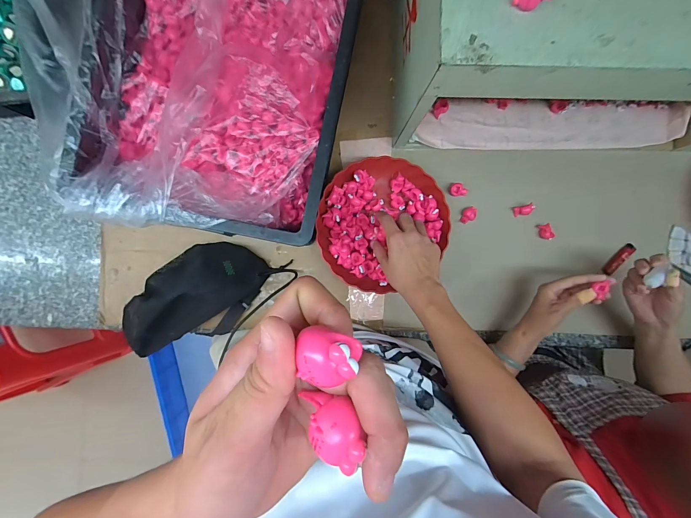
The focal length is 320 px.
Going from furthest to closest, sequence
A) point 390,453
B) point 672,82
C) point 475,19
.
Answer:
1. point 672,82
2. point 475,19
3. point 390,453

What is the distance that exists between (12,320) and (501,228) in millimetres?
967

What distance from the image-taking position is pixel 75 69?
17.37 inches

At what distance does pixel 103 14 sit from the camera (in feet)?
1.459

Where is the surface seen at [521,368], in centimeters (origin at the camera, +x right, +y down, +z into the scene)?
(31.5, 19.6, 57.3)

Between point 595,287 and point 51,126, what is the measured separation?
34.67 inches

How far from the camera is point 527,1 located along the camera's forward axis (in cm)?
33.8

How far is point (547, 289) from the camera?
548mm

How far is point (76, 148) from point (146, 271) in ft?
0.825

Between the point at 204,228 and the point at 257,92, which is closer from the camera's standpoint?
the point at 204,228

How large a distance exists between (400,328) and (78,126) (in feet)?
1.987

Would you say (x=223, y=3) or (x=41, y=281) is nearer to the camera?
(x=223, y=3)

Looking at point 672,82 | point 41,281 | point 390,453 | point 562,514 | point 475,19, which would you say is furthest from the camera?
point 41,281

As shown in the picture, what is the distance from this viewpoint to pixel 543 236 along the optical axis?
62.0 cm

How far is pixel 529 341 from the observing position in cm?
55.2

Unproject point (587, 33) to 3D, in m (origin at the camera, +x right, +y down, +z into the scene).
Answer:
(0.272, -0.253, 0.359)

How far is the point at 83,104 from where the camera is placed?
44.3cm

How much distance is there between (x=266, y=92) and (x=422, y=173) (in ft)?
0.981

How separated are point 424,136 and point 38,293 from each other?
0.791 m

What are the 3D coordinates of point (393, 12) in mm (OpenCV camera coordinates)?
(94, -480, 623)

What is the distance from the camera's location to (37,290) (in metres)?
0.606

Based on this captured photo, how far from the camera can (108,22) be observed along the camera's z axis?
0.451 metres

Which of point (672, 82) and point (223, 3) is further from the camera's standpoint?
point (223, 3)
